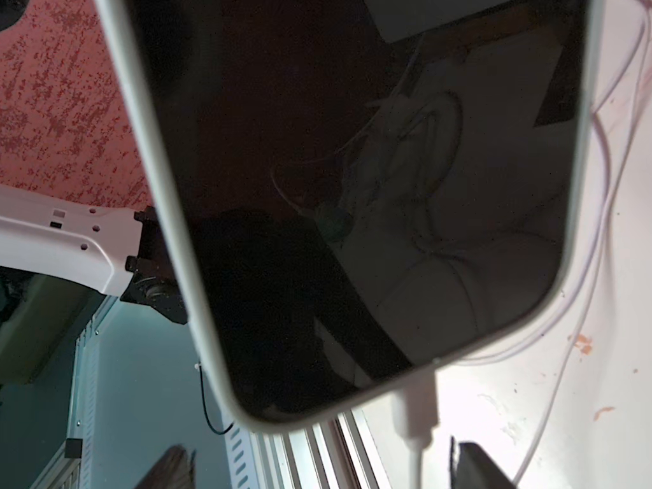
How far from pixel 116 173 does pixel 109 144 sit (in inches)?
1.90

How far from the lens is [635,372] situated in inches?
9.04

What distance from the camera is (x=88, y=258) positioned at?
13.75 inches

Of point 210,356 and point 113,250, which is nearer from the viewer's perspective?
point 210,356

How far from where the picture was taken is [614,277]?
24.8 centimetres

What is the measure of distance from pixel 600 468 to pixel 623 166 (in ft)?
0.526

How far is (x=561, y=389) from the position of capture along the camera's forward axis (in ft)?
0.821

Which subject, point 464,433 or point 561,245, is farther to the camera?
point 464,433

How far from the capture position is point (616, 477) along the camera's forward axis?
0.731 feet

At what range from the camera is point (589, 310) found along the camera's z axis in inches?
9.94

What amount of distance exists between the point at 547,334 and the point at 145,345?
592mm

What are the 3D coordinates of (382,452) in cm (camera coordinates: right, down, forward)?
(4.1, 14.2, 32.3)

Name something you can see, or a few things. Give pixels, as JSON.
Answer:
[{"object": "plug", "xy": [416, 411]}, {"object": "phone", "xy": [372, 116]}]

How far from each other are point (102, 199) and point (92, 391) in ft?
1.070

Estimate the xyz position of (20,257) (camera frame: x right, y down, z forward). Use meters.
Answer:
(-0.247, 0.009, 0.339)

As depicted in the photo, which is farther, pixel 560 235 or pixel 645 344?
pixel 645 344

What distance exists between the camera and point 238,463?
0.430 m

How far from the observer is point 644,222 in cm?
24.7
